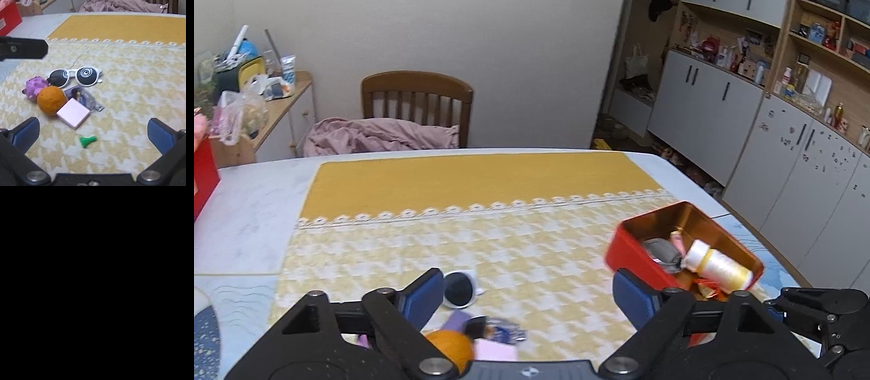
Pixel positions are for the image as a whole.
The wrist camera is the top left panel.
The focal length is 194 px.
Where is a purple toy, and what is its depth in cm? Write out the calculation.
Position in the image: (35, 87)
Edge pixels: (26, 96), (42, 77)
Size in pixels = √((42 - 26)² + (96 - 77)²) = 25 px
Physical size ≈ 5.1 cm
Depth = focal length × physical size / size in pixels = 194 × 5.1 / 25 = 39.6 cm
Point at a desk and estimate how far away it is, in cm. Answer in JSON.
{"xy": [150, 80], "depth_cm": 38.2}
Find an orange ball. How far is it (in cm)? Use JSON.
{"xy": [52, 100], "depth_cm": 32.8}
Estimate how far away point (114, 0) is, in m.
1.116
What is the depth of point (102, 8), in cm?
106.2
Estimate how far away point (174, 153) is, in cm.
7.1
